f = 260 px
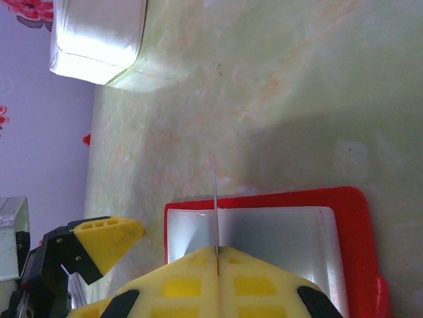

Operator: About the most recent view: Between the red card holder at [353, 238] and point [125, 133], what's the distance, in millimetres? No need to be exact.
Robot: 316 millimeters
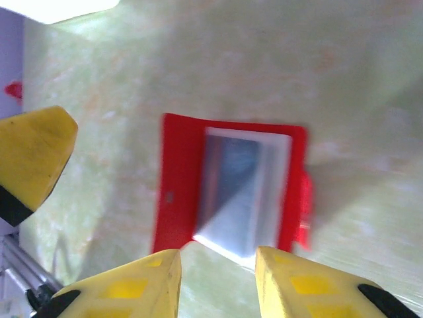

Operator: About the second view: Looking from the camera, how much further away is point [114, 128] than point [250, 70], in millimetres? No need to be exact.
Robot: 109 millimeters
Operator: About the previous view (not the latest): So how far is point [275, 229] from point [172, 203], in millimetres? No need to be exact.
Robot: 106 millimeters
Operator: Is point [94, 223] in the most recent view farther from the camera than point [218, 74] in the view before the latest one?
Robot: yes
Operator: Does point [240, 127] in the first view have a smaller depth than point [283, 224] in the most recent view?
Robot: yes
